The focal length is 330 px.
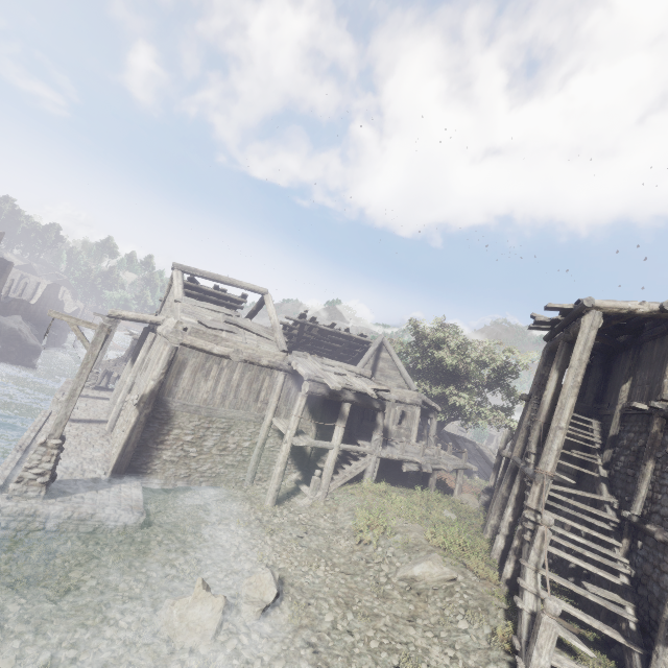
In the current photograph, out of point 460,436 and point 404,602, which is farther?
point 460,436

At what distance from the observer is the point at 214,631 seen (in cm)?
684

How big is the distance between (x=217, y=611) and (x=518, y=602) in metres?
6.47

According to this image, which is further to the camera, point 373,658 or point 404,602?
point 404,602

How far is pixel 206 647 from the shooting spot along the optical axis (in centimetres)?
653

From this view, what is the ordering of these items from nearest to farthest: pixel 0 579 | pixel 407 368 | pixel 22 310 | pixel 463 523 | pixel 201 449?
1. pixel 0 579
2. pixel 201 449
3. pixel 463 523
4. pixel 407 368
5. pixel 22 310

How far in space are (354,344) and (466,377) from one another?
10.4 m

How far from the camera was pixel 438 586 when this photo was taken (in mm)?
9148

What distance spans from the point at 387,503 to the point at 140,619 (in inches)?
368

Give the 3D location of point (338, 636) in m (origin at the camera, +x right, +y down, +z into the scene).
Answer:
(0.10, 6.55, 7.24)

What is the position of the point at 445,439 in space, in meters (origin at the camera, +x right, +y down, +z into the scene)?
(12.05, 11.49, 36.22)

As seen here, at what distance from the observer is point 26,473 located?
30.4 ft

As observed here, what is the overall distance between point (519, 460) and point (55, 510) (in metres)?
14.9

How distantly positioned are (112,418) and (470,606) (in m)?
16.1

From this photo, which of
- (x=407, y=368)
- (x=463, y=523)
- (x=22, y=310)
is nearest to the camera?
(x=463, y=523)

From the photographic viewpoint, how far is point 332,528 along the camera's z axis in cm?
1227

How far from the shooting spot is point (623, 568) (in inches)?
313

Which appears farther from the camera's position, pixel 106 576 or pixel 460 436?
pixel 460 436

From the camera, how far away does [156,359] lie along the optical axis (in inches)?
519

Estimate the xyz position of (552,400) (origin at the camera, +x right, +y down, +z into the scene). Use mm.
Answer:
(7723, 2341, 11797)

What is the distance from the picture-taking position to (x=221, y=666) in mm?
6125

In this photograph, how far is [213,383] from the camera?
13766 mm

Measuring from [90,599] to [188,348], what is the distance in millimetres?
7997
